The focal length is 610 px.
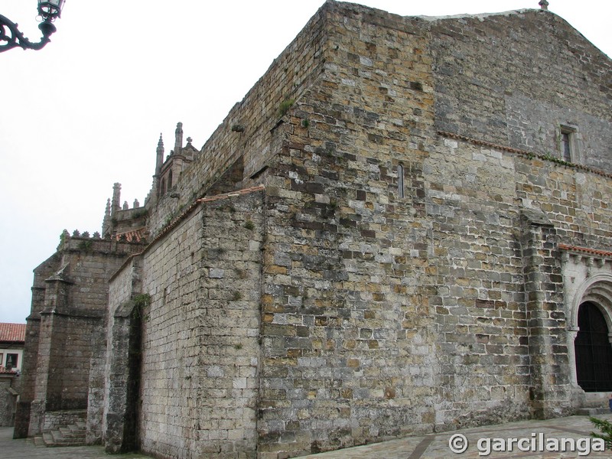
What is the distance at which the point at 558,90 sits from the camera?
15398 mm

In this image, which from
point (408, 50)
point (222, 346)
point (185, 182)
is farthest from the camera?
point (185, 182)

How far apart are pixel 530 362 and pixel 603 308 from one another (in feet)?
9.47

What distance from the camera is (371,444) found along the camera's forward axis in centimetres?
1058

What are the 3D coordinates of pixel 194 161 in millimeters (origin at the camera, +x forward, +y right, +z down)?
(19312, -3528, -2170)

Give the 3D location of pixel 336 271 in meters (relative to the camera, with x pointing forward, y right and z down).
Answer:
(11.08, 0.55, 0.76)

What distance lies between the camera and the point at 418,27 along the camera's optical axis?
13219 mm

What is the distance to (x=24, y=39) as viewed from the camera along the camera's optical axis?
22.8 ft

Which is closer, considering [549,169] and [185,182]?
[549,169]

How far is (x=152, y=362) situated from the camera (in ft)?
43.5

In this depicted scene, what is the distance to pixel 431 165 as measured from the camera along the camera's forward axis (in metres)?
12.7

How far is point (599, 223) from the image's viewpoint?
14992mm

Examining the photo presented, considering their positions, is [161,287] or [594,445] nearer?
[594,445]

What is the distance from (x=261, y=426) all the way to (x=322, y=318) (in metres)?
2.10

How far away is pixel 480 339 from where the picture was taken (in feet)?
40.2

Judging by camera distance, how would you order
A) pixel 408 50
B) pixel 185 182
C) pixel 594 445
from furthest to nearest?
pixel 185 182
pixel 408 50
pixel 594 445

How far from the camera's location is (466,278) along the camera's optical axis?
12.4m

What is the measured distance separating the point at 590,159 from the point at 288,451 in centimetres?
1080

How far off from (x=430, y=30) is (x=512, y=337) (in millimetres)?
6913

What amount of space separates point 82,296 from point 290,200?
14.8 m

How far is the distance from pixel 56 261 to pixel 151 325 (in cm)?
1387

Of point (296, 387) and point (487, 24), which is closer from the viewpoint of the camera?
point (296, 387)

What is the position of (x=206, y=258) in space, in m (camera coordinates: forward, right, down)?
(10.37, -1.69, 0.50)
